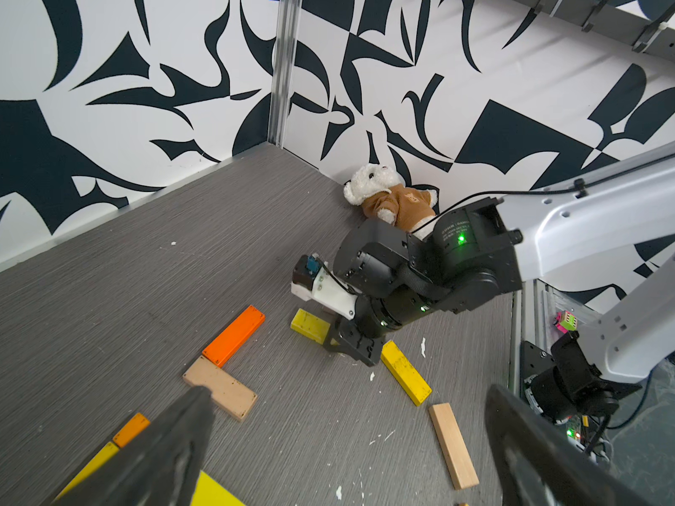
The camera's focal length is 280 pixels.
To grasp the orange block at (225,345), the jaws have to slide left.
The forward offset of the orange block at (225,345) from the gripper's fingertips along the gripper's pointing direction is 22 centimeters.
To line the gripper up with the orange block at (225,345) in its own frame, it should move 16 centimeters left and 20 centimeters down.
